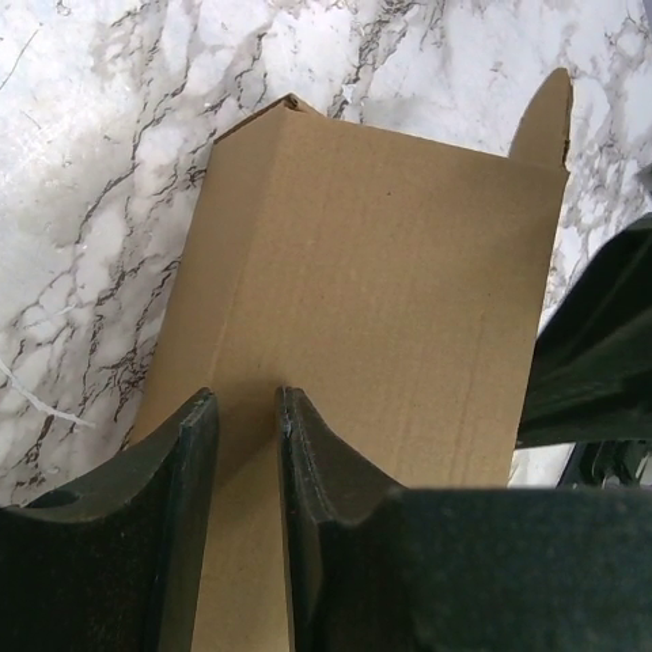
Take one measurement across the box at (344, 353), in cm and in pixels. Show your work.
True size ≈ 12.0 cm
Edge pixels: (166, 319), (525, 389)
Size in pixels = √((525 - 166)² + (389 - 319)²) = 366 px
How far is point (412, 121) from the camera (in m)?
0.281
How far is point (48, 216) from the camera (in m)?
0.175
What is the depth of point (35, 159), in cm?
17.2
